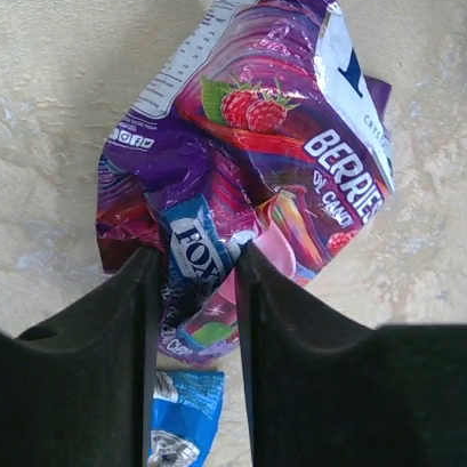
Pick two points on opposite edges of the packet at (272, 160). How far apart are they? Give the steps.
Physical size: about 7.7 cm
Edges: (144, 91), (373, 215)
Size in pixels = sqrt((373 - 144)^2 + (215 - 91)^2) = 260 px
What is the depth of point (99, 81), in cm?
16.1
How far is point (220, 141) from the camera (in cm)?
12.0
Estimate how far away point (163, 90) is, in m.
0.12
